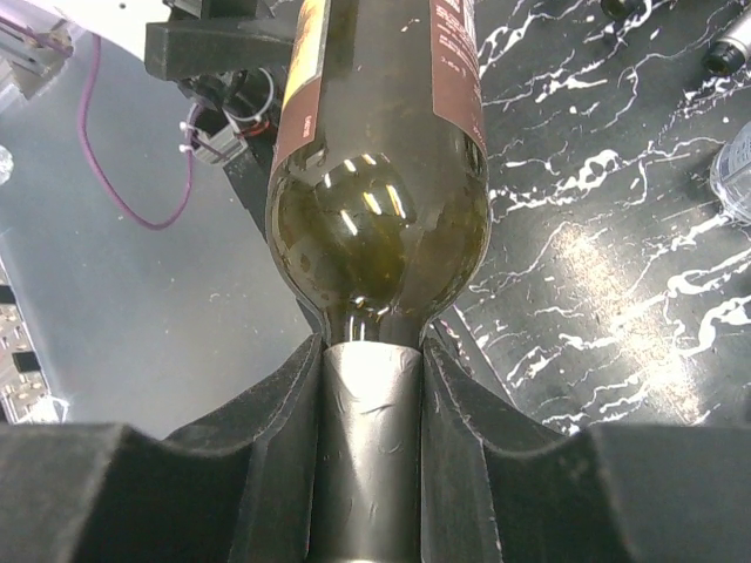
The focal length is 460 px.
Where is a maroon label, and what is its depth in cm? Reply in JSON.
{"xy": [458, 99], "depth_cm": 14.6}
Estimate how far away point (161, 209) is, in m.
0.582
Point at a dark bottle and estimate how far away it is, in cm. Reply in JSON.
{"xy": [379, 217], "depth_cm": 12.3}
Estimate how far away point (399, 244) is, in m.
0.124
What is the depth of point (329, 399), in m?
0.123
